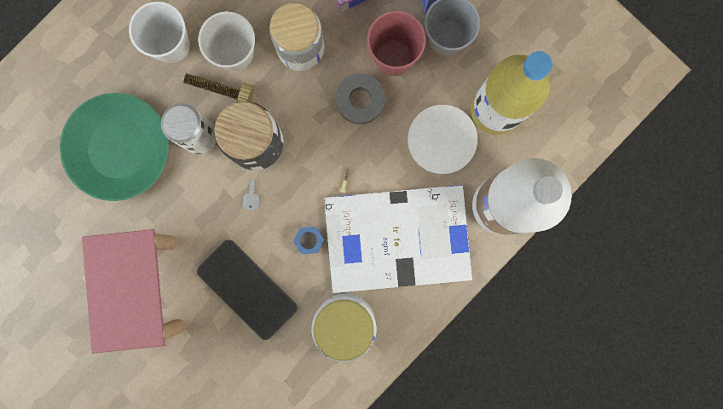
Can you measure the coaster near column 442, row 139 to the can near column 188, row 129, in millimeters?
Approx. 370 mm
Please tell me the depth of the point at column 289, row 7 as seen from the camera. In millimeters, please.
Approx. 1132 mm
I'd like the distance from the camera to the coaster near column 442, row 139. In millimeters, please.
Approx. 1245 mm
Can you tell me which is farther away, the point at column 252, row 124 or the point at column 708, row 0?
The point at column 708, row 0
